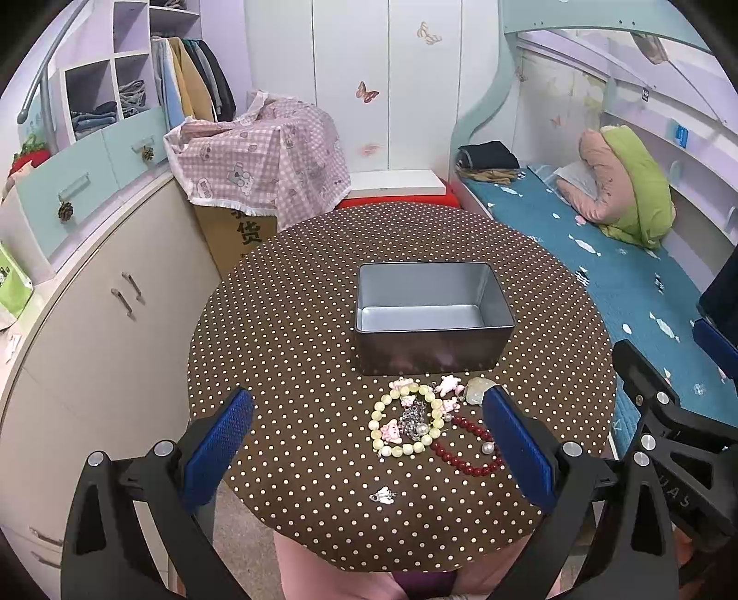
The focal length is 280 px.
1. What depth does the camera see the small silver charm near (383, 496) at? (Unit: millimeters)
Roughly 198 mm.
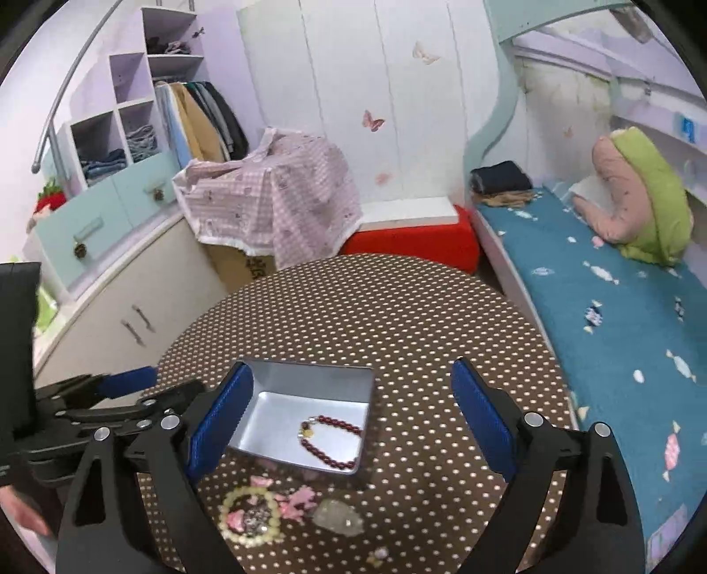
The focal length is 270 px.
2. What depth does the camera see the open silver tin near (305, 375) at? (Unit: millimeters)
Roughly 252 mm.
